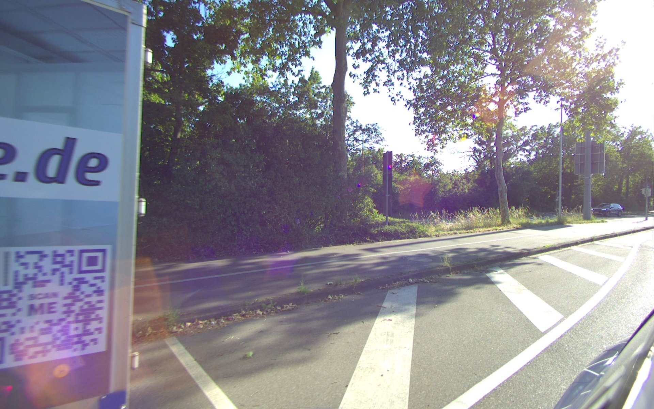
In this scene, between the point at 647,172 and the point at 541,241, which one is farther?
the point at 647,172

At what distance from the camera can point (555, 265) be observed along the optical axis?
8409mm

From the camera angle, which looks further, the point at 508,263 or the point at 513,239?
the point at 513,239

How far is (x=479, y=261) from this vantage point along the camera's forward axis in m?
8.58

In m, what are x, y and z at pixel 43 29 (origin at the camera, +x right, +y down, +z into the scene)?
(-1.35, -0.79, 1.63)

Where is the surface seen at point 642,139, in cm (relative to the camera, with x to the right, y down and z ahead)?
(5534, -1017, 5851)

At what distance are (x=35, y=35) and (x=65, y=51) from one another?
12 centimetres

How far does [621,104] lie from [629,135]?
2266 inches

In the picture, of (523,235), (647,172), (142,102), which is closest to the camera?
(142,102)

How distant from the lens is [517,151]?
39314 millimetres

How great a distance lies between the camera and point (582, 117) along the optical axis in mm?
17553

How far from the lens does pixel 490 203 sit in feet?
132

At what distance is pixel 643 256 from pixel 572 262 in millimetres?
2874

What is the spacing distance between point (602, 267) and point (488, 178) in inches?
1383

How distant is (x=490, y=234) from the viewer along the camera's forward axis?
46.4ft

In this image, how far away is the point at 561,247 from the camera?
11.8m

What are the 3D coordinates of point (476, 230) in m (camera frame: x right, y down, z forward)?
(6.84, 1.30, 15.06)

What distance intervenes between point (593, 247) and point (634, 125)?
67683 millimetres

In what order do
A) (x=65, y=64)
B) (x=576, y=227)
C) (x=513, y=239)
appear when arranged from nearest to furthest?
(x=65, y=64), (x=513, y=239), (x=576, y=227)

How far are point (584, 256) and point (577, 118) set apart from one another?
42.3 feet

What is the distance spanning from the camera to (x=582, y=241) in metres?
13.5

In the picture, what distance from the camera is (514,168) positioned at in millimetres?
39125

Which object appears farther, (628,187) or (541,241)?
(628,187)
